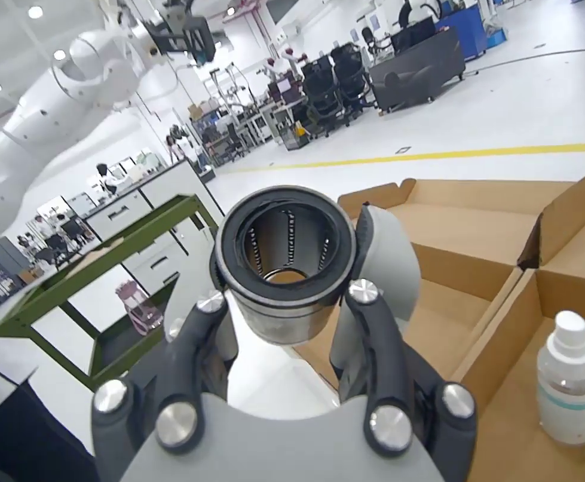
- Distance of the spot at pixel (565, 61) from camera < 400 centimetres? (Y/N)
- Y
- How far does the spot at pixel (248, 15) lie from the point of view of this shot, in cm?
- Estimated at 607.4 centimetres.
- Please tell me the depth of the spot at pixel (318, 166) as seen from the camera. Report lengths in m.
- Estimated at 3.264 metres.
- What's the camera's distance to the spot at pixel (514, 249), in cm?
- Its depth is about 30.7 centimetres.
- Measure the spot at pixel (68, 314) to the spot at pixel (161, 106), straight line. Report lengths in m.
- About 5.699 metres, straight-line.
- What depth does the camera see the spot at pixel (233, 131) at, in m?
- Depth: 5.959 metres.
